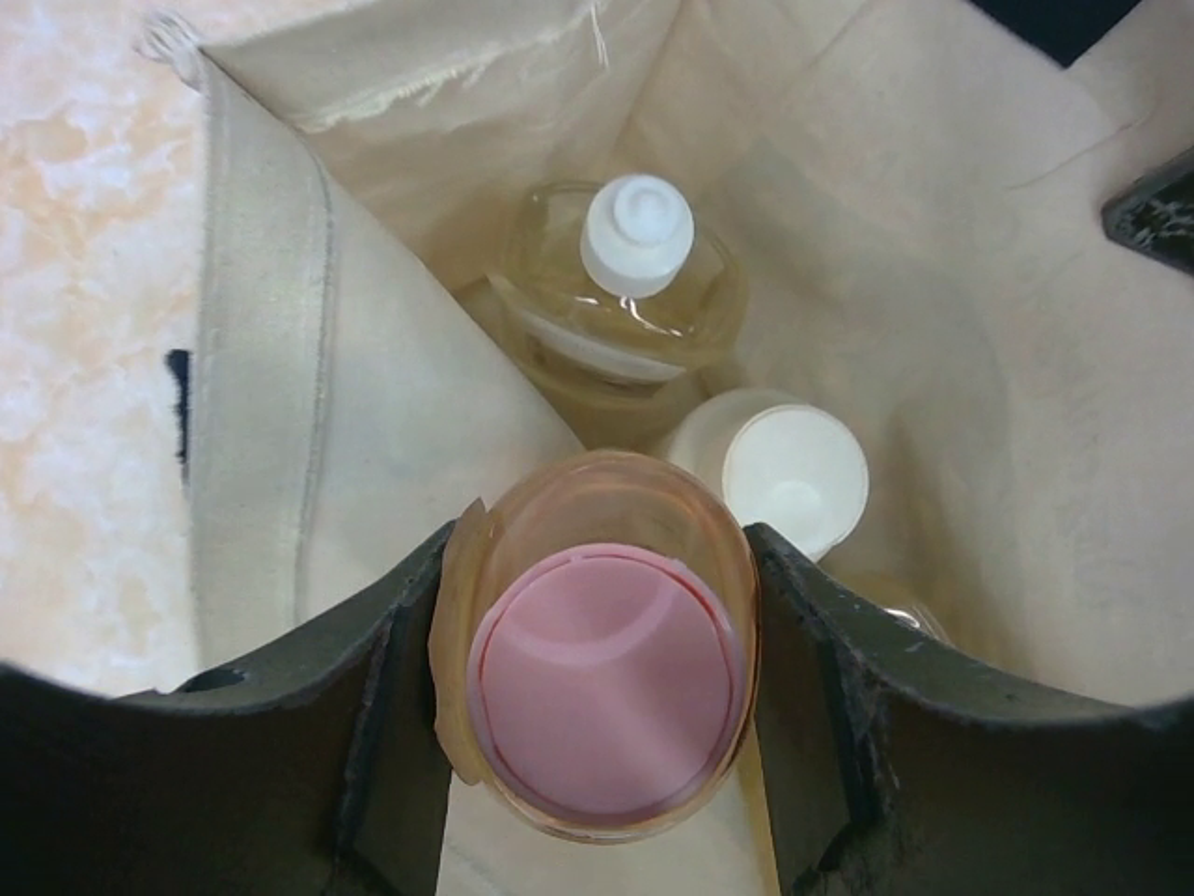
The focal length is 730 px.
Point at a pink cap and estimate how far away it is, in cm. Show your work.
Position in the image: (607, 676)
Edge pixels: (607, 544), (607, 826)
Size in the image = 826 − 544 = 282 px
Real size ≈ 3.9 cm
Depth = focal length × real size / size in the image = 730 × 3.9 / 282 = 10.1 cm
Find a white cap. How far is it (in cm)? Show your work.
Position in the image: (640, 232)
Edge pixels: (618, 293), (657, 178)
Size in the image = √((657 − 618)² + (293 − 178)²) = 121 px
Real size ≈ 3.3 cm
Depth = focal length × real size / size in the image = 730 × 3.3 / 121 = 19.9 cm
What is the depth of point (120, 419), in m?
0.351
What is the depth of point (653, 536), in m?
0.113
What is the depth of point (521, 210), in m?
0.230
